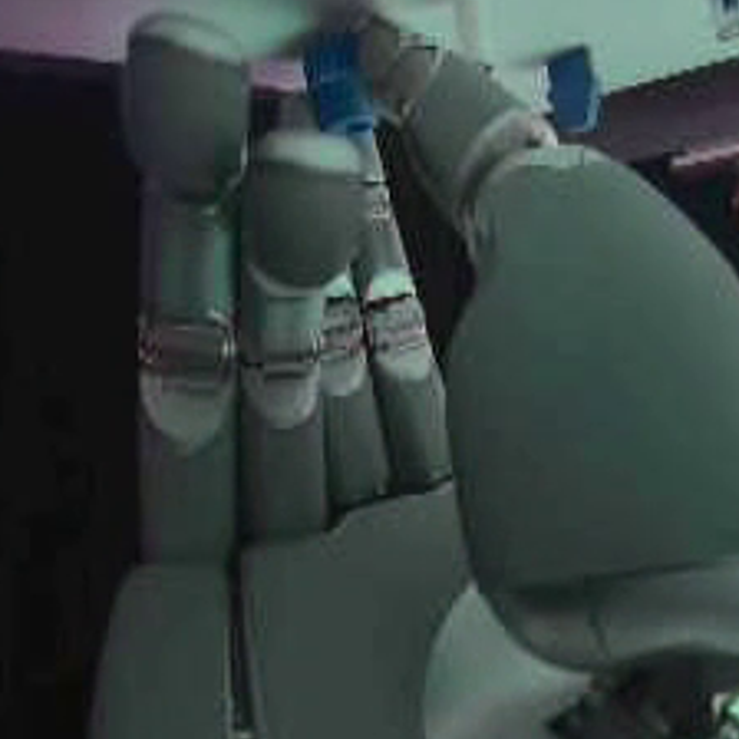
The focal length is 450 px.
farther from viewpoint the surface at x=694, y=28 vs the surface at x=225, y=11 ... The surface at x=694, y=28.
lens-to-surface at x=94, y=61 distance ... 10.5 cm.
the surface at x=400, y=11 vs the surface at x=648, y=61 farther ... The surface at x=648, y=61.
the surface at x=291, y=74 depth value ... 13.4 cm.
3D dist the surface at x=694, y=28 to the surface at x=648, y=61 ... 3.4 cm.
